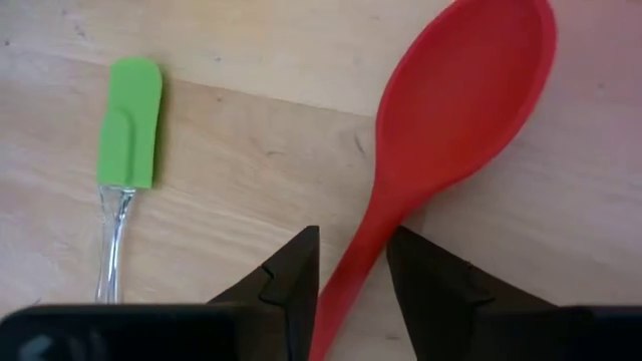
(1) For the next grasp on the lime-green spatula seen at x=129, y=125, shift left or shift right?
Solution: left
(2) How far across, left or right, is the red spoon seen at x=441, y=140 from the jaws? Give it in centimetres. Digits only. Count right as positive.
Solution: 2.1
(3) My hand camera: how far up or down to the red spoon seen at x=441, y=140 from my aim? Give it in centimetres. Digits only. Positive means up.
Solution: 3.6
